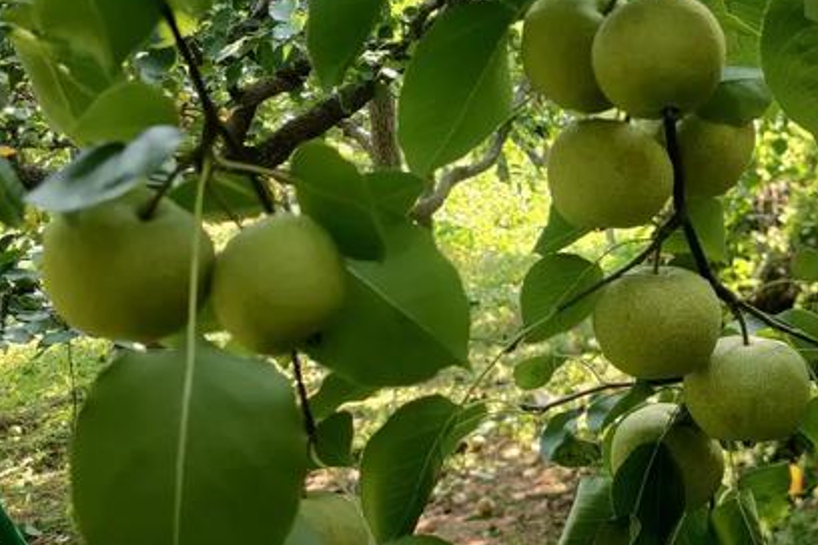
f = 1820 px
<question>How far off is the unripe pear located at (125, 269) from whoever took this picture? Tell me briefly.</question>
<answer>The distance from the camera to the unripe pear located at (125, 269) is 685 millimetres.</answer>
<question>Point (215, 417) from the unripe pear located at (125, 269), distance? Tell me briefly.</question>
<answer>The estimated distance from the unripe pear located at (125, 269) to point (215, 417) is 94 millimetres.</answer>
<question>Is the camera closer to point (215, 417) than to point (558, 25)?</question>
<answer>Yep</answer>
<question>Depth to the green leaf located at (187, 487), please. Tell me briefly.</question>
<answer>In this image, the depth of the green leaf located at (187, 487) is roughly 605 millimetres.</answer>
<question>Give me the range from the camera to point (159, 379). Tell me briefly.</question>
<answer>Looking through the camera, point (159, 379) is about 625 millimetres away.</answer>
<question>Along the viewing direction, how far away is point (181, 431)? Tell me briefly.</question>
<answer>The camera is separated from point (181, 431) by 611 millimetres.</answer>
